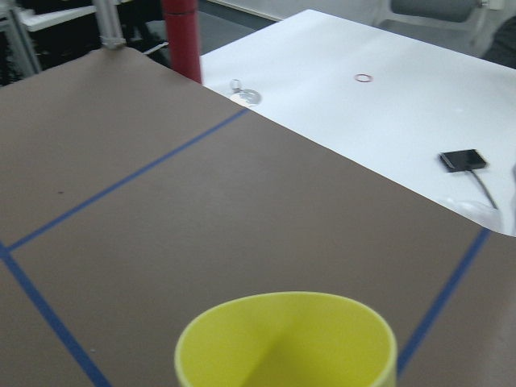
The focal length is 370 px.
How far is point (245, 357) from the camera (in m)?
0.158
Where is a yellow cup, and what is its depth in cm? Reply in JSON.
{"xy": [289, 339], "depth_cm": 16.4}
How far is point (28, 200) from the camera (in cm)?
48.2
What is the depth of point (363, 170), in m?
0.511
